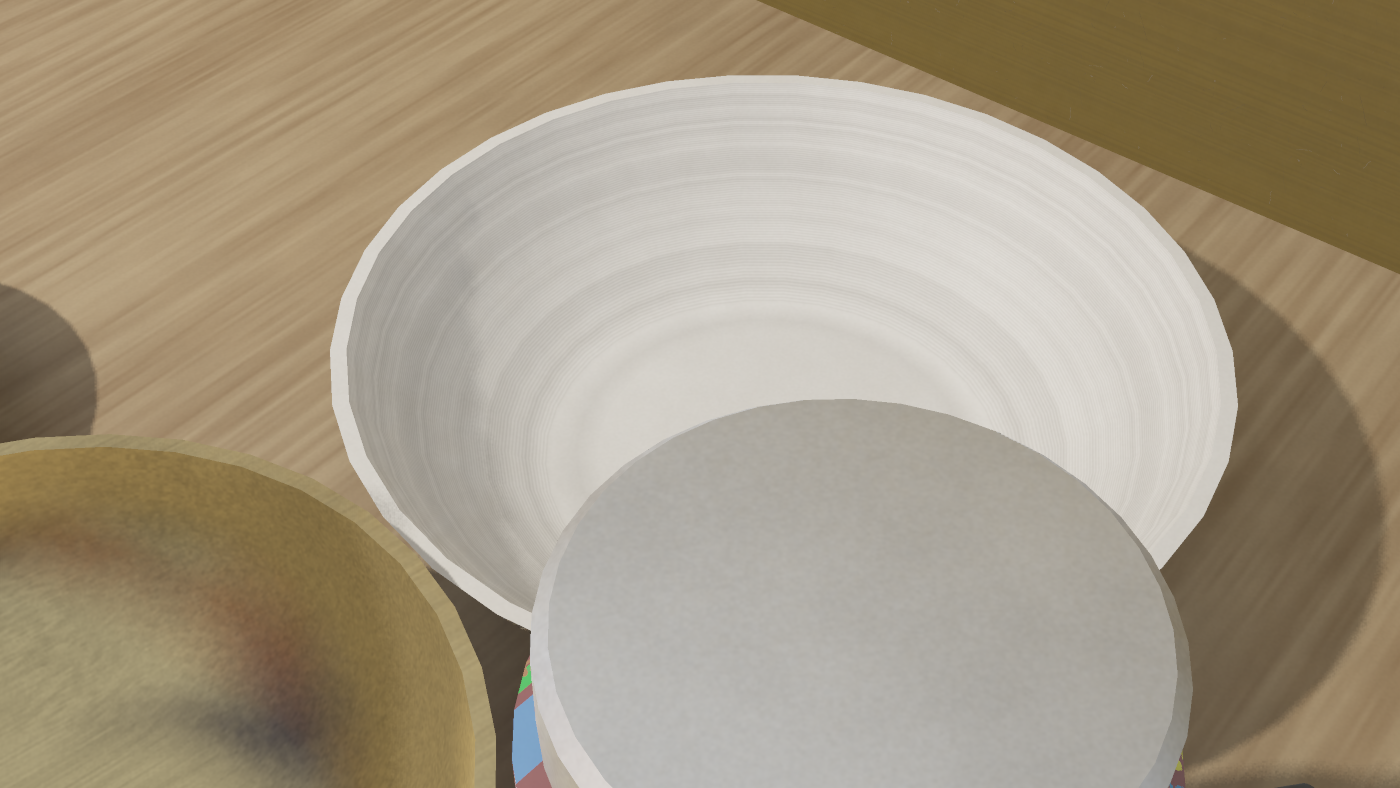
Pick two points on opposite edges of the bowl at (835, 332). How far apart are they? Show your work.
Physical size ≈ 16.8 cm
Endpoints: (331, 383), (1211, 295)
Apparent size = √((1211 − 331)² + (383 − 295)²) = 884 px
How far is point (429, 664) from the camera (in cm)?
26.1
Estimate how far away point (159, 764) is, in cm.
28.2
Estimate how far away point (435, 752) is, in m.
0.257
